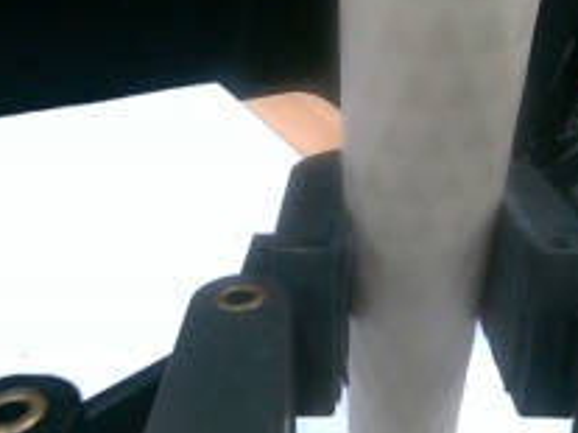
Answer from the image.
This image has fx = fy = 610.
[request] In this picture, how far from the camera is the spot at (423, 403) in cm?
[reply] About 10.2cm.
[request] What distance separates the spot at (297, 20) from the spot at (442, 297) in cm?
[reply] About 128.9cm.
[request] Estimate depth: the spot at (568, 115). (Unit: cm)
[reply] About 157.8cm.
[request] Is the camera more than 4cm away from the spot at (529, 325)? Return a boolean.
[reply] True
